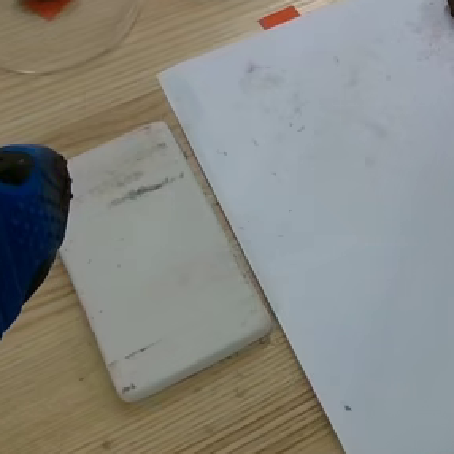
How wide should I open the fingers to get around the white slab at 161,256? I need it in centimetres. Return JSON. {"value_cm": 6.4}
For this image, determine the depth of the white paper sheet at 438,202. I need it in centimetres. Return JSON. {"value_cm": 27.1}
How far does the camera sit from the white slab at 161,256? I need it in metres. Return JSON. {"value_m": 0.251}
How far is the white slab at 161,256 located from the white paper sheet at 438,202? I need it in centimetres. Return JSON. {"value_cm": 12.1}
